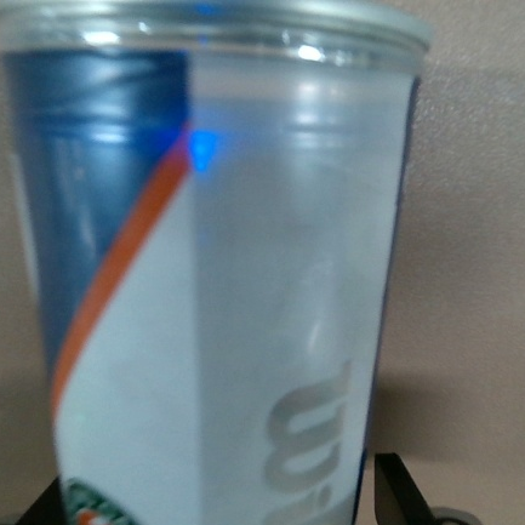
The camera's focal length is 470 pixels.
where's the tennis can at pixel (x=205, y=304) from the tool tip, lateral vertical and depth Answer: About 0.1 inches left, 2.6 inches up and 2.6 inches back.
